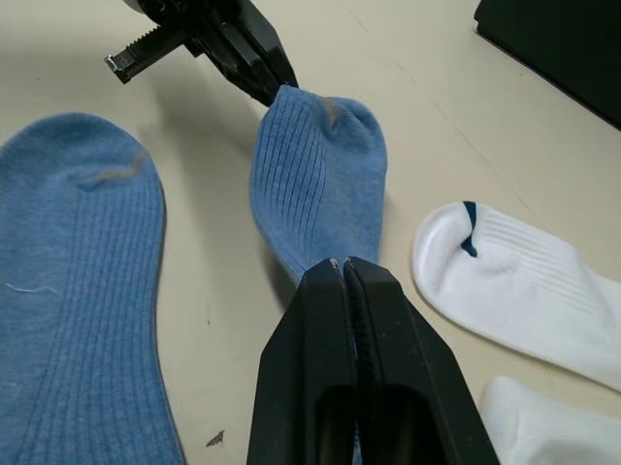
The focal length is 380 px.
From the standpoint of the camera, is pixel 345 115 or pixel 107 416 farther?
pixel 345 115

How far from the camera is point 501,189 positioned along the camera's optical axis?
271 mm

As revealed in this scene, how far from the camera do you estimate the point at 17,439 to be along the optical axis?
0.377ft

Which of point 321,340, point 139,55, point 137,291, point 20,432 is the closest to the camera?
point 321,340

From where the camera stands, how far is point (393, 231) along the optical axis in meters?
0.22

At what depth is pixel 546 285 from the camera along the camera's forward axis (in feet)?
0.70

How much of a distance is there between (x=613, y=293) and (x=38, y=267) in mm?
298

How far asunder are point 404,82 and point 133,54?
0.24m

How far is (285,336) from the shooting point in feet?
0.23

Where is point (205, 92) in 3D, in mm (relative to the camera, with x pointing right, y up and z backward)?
(-73, 100, -268)

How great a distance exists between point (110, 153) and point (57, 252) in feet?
0.22

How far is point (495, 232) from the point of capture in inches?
8.85

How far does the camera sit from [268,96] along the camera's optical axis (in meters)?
0.19

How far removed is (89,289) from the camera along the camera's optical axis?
15.0 centimetres

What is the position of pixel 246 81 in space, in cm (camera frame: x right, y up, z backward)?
(-3.0, 7.5, -18.9)

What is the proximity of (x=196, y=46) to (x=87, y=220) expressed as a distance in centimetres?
11.3

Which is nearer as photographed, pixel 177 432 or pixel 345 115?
pixel 177 432

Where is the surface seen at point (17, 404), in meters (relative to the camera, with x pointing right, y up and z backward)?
(-0.092, -0.055, -0.120)

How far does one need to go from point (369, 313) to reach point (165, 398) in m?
0.10

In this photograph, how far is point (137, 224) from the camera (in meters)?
0.17

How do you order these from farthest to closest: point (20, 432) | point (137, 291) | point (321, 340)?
point (137, 291) → point (20, 432) → point (321, 340)

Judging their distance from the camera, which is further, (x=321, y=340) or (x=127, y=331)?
(x=127, y=331)

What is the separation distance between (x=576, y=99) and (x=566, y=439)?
411mm
